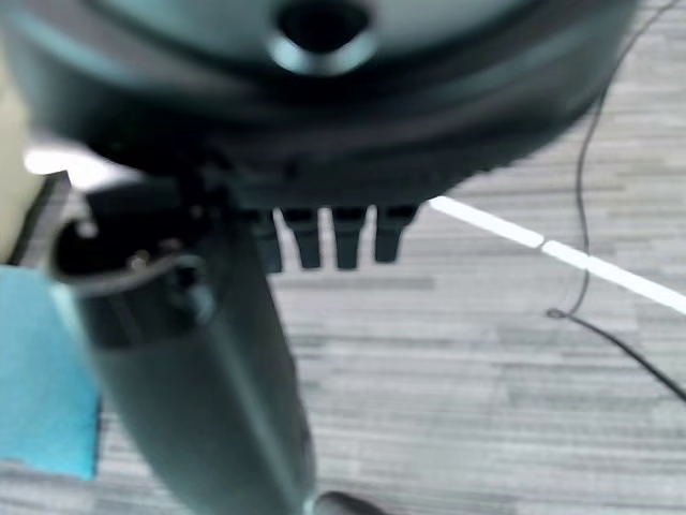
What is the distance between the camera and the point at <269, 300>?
9.9 cm.
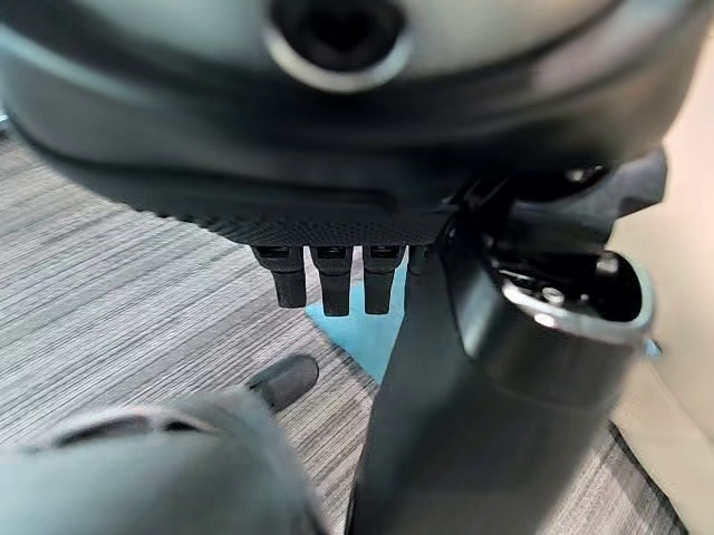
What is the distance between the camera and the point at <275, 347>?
59.2 cm.
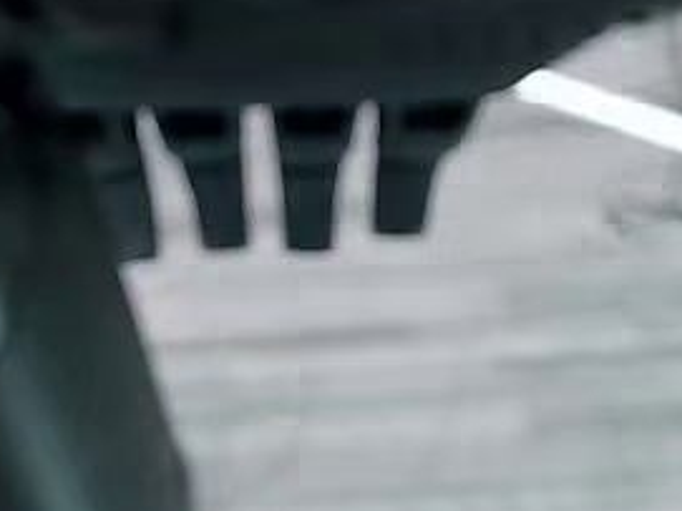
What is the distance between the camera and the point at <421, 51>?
8.1 cm.
